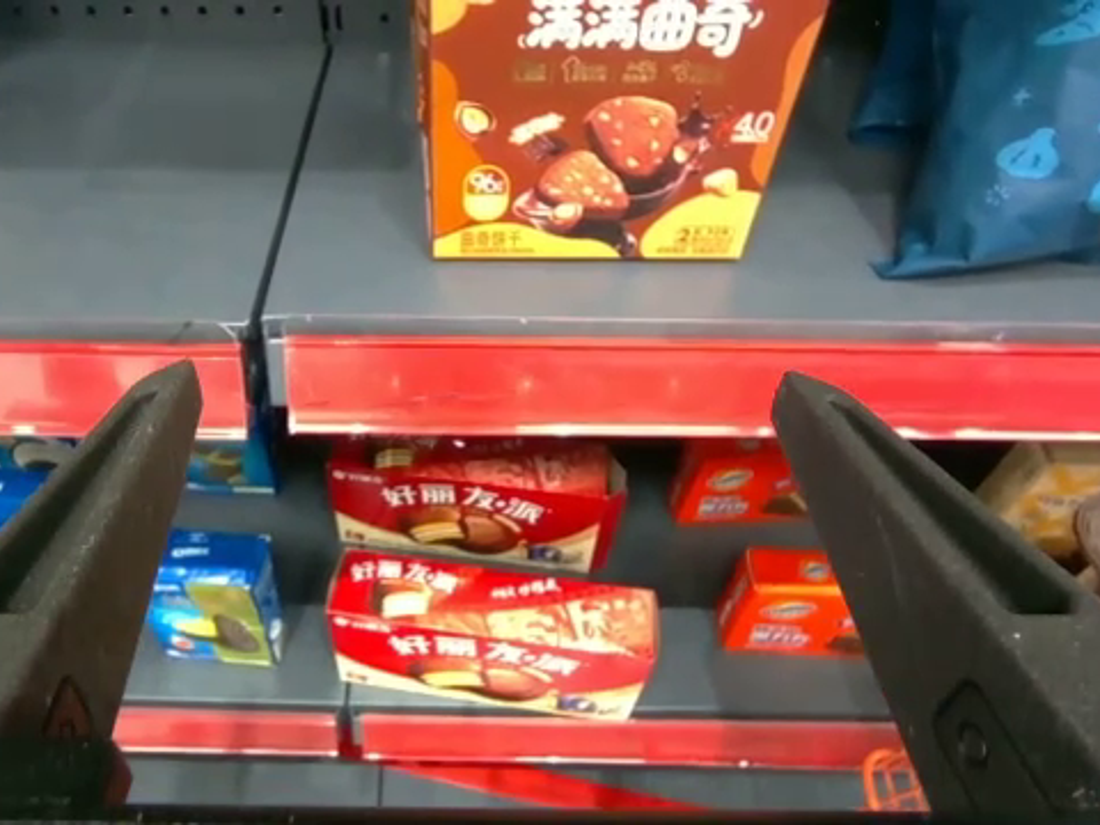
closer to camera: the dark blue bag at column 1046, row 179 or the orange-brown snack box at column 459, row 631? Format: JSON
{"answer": "dark blue bag"}

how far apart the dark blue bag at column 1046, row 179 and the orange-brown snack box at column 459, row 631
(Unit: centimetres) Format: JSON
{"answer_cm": 41.0}

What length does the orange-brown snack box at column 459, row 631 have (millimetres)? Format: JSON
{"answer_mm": 232}

